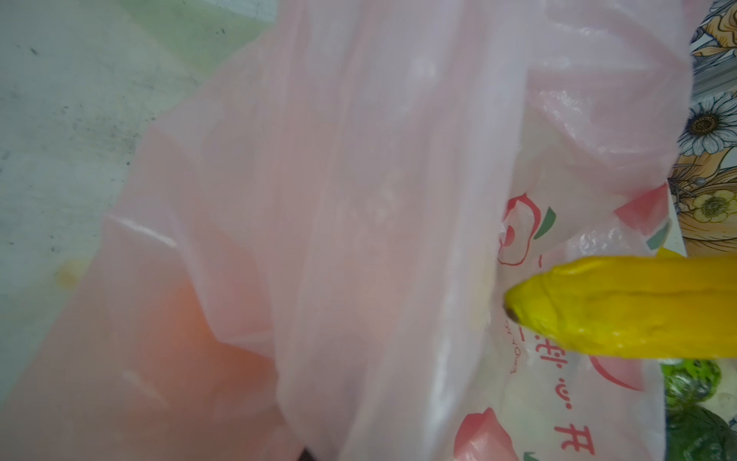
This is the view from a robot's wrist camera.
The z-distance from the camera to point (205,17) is 157 millimetres.
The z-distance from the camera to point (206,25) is 156 millimetres.
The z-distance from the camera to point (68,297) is 107 millimetres.
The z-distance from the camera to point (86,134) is 120 millimetres.
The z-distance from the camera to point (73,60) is 123 millimetres.
